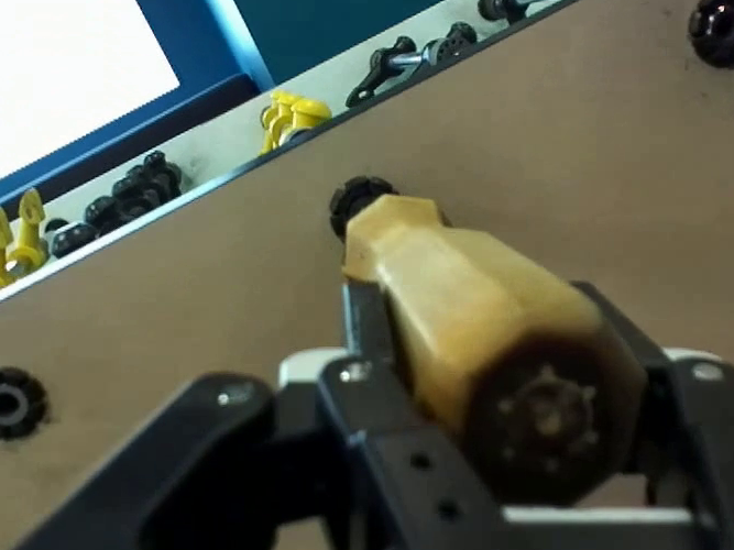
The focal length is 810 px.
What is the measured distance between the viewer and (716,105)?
1.003 ft

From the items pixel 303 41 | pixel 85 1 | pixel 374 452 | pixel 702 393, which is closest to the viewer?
pixel 374 452

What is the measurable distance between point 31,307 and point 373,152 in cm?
13.4

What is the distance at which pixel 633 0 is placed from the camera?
29.4 centimetres

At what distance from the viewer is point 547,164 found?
30.1 cm

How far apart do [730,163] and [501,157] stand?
8.8 cm

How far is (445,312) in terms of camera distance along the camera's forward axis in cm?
14.0

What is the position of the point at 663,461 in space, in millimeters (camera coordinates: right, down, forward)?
(40, 25, 114)

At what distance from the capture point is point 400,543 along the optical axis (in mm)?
86

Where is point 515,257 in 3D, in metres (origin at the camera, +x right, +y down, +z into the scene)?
(0.028, -0.003, 0.156)

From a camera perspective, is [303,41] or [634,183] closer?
[634,183]

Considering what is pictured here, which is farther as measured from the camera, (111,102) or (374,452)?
(111,102)

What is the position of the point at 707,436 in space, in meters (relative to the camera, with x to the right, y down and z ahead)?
(0.043, 0.020, 0.106)

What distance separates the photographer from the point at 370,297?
158 mm

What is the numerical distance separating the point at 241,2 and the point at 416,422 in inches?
65.94

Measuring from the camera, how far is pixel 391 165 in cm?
29.2

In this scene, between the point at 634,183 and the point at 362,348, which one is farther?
the point at 634,183

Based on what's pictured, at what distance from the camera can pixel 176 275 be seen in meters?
0.288

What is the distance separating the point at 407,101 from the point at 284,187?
5.4cm

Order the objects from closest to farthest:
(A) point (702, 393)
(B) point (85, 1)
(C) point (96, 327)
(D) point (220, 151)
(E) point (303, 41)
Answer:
(A) point (702, 393), (C) point (96, 327), (D) point (220, 151), (E) point (303, 41), (B) point (85, 1)

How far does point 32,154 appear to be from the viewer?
258.4 cm

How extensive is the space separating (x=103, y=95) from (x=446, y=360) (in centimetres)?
272.6

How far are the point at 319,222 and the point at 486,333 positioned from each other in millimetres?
169
